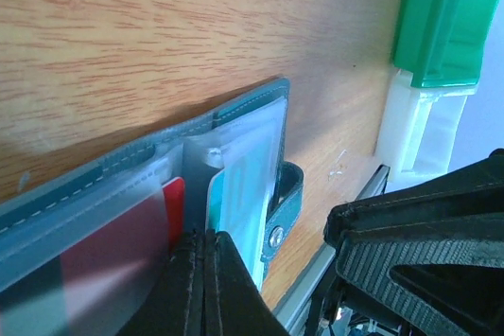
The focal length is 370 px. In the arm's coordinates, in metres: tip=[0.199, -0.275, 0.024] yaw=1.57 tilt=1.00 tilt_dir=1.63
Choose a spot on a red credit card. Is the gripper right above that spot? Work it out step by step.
Red credit card: at (173, 198)
Going straight down, the gripper lands at: (153, 228)
Gap right in the picture: about -0.005 m, ignoring height (the point only appears right of the landing spot because of the viewpoint)
Gap up in the picture: about 0.017 m
Picture right, in the arm's axes = (cos(yaw), sin(yaw)) = (cos(1.57), sin(1.57)) = (0.001, 1.000)
Picture up, in the arm's axes = (-sin(yaw), cos(yaw)) = (-1.000, 0.001)
Move = gap right * picture right + gap up * picture up = -0.005 * (0.001, 1.000) + 0.017 * (-1.000, 0.001) = (-0.017, -0.005) m
Target = tip + move = (0.199, -0.275) + (-0.017, -0.005) = (0.182, -0.280) m
Length of the move = sqrt((-0.017)^2 + (-0.005)^2) = 0.018 m
Lined up (within 0.02 m)? 0.018 < 0.02, so yes
